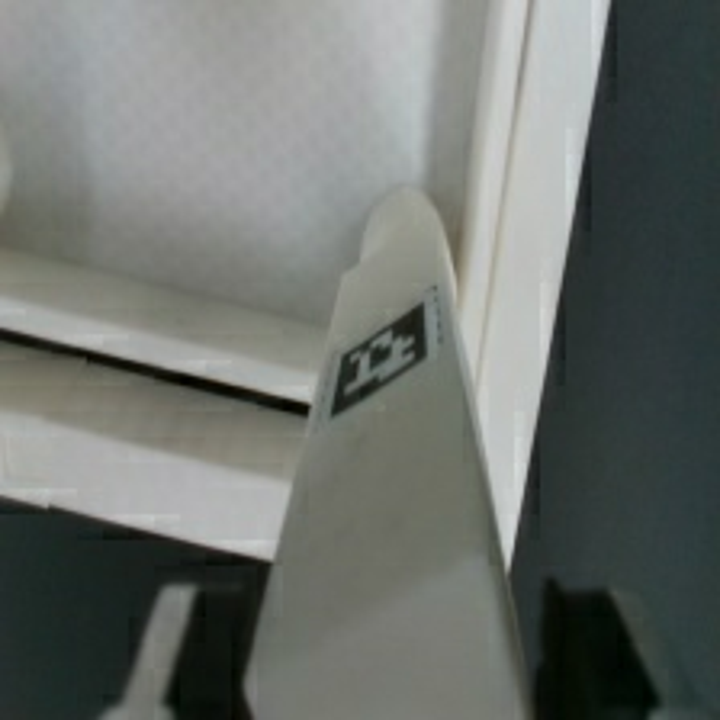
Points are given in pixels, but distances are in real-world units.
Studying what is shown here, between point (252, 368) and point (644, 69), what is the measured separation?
0.149 metres

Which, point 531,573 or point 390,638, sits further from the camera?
point 531,573

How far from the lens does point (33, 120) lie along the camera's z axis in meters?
0.186

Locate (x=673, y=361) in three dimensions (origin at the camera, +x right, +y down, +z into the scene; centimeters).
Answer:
(12.2, 0.2, 20.2)

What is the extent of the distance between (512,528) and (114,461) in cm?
14.5

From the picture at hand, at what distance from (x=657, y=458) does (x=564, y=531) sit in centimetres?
4.1

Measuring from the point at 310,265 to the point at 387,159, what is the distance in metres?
0.037

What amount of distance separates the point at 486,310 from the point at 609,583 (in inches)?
4.27

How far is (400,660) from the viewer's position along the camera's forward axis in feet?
0.205

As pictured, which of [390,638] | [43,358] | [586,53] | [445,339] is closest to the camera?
[390,638]

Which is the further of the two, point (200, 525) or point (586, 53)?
point (200, 525)

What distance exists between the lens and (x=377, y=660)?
0.206 feet

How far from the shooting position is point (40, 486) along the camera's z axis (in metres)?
0.187

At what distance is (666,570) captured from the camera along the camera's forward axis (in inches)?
8.81

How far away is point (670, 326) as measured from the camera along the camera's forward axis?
0.651 feet

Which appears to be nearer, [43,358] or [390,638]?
[390,638]

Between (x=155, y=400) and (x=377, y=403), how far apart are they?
133 mm

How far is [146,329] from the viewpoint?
177mm

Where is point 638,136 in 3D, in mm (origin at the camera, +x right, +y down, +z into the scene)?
(98, -44, 183)

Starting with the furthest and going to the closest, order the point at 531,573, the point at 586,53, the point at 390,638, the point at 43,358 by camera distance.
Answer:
the point at 531,573 → the point at 43,358 → the point at 586,53 → the point at 390,638

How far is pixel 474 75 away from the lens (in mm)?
177

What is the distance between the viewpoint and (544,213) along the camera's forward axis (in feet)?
0.525

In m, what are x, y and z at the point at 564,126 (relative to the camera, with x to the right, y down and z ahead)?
(0.060, -0.039, 0.154)
